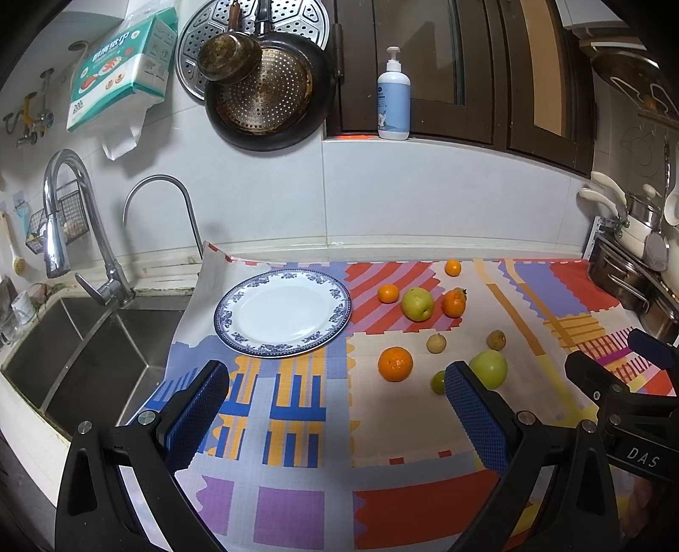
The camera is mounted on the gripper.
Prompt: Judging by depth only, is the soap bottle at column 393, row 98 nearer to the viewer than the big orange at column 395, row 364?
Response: No.

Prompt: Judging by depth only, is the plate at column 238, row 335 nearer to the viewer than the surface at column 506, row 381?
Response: No.

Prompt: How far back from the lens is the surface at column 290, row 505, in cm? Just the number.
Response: 17.2

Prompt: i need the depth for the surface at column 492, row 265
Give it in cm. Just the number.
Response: 49.8

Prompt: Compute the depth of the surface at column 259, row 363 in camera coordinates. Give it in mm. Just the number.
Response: 320

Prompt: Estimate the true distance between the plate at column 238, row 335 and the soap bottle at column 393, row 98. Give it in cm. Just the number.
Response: 46.3

